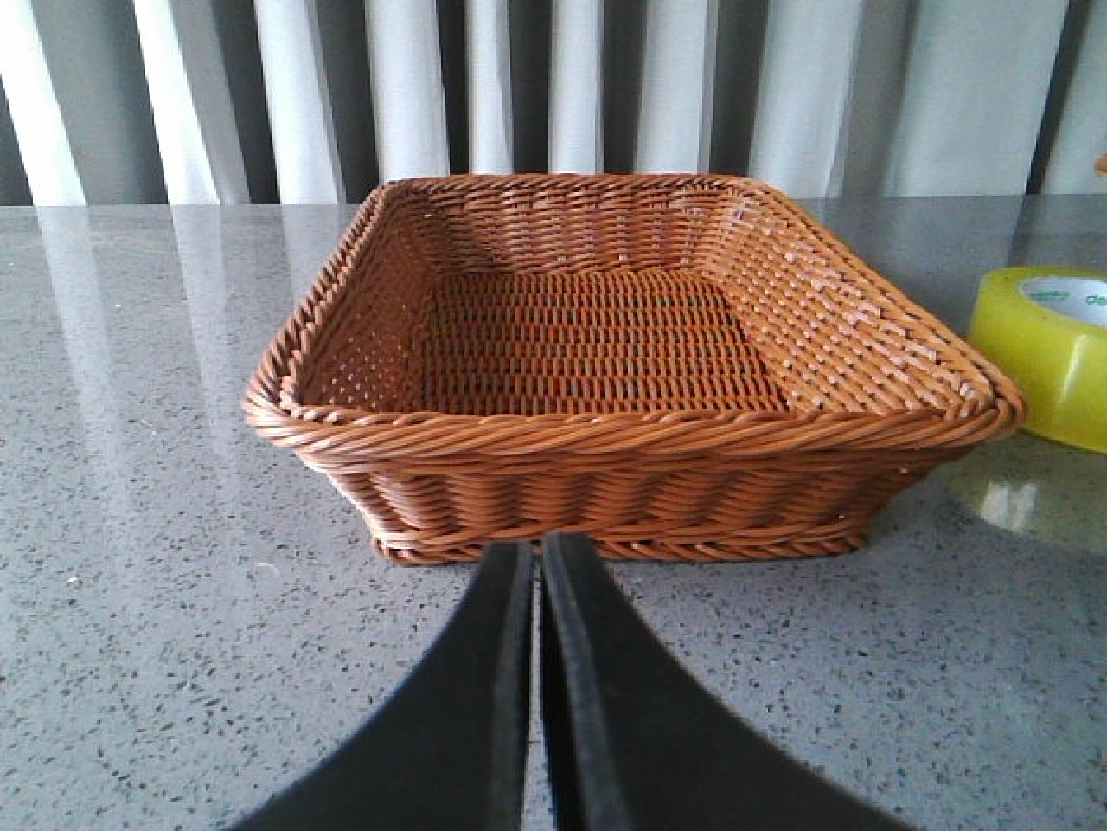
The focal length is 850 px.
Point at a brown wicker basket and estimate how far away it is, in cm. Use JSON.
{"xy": [654, 364], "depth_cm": 42.7}
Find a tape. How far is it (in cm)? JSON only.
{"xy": [1040, 319], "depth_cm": 37.3}
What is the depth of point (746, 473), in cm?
26.1
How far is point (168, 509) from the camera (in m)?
0.324
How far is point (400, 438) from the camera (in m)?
0.240
